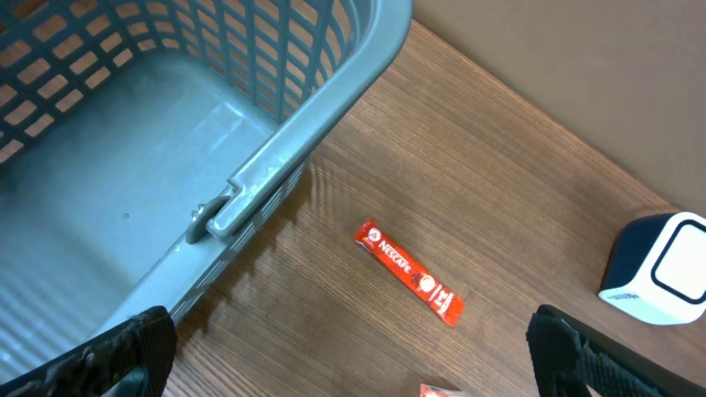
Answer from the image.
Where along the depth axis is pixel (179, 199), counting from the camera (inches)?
~15.0in.
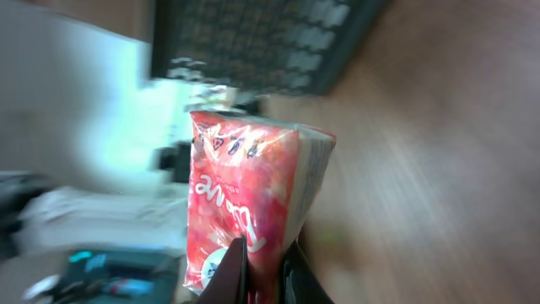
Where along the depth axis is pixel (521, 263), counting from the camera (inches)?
~6.8in.
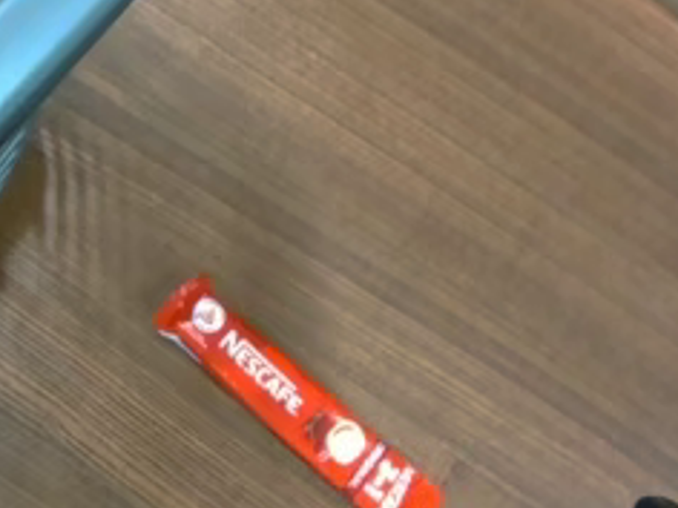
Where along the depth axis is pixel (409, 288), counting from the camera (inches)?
~18.4in.
